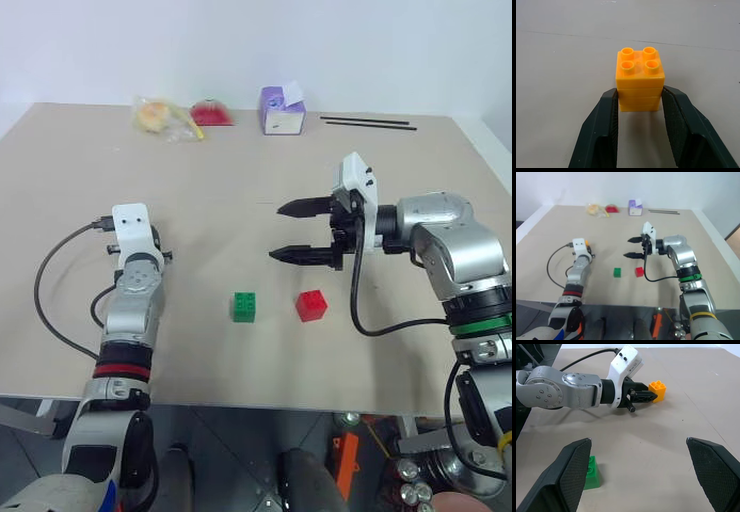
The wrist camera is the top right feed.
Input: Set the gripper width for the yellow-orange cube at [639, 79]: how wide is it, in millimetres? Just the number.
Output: 30
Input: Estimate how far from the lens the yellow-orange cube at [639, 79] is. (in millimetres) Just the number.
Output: 86
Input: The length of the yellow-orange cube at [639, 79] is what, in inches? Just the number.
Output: 1.8
